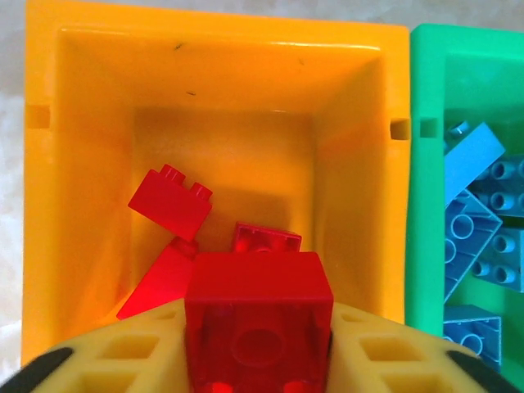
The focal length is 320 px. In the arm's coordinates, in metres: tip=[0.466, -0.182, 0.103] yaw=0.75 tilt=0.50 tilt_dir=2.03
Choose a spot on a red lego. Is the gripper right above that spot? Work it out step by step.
Red lego: pixel (259, 307)
Where the gripper would land: (259, 316)
Error right in the image ≈ -0.004 m
Error up in the image ≈ 0.010 m
Image right, in the arm's axes = (cos(yaw), sin(yaw)) = (cos(0.75), sin(0.75)) = (0.732, 0.682)
Image up, in the arm's axes = (-sin(yaw), cos(yaw)) = (-0.682, 0.732)
Move = error right × image right + error up × image up = -0.004 × (0.732, 0.682) + 0.010 × (-0.682, 0.732) = (-0.010, 0.005) m
Goal = tip + move = (0.466, -0.182) + (-0.010, 0.005) = (0.456, -0.177) m
Distance to move = √((-0.010)² + 0.005²) = 0.011 m
Lined up (within 0.02 m)? 0.011 < 0.02, so yes
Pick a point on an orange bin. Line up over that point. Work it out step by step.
Orange bin: pixel (282, 114)
Where the gripper would land: (259, 316)
Error right in the image ≈ 0.025 m
Error up in the image ≈ 0.082 m
Image right, in the arm's axes = (cos(yaw), sin(yaw)) = (cos(0.75), sin(0.75)) = (0.732, 0.682)
Image up, in the arm's axes = (-sin(yaw), cos(yaw)) = (-0.682, 0.732)
Move = error right × image right + error up × image up = 0.025 × (0.732, 0.682) + 0.082 × (-0.682, 0.732) = (-0.038, 0.077) m
Goal = tip + move = (0.466, -0.182) + (-0.038, 0.077) = (0.428, -0.105) m
Distance to move = √((-0.038)² + 0.077²) = 0.086 m
Already lined up (within 0.02 m)? 0.086 ≥ 0.02, so no
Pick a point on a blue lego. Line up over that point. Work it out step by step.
Blue lego: pixel (472, 224)
Where the gripper would land: (259, 316)
Error right in the image ≈ 0.120 m
Error up in the image ≈ 0.023 m
Image right, in the arm's axes = (cos(yaw), sin(yaw)) = (cos(0.75), sin(0.75)) = (0.732, 0.682)
Image up, in the arm's axes = (-sin(yaw), cos(yaw)) = (-0.682, 0.732)
Move = error right × image right + error up × image up = 0.120 × (0.732, 0.682) + 0.023 × (-0.682, 0.732) = (0.072, 0.099) m
Goal = tip + move = (0.466, -0.182) + (0.072, 0.099) = (0.538, -0.083) m
Distance to move = √(0.072² + 0.099²) = 0.122 m
Already lined up (within 0.02 m)? 0.122 ≥ 0.02, so no
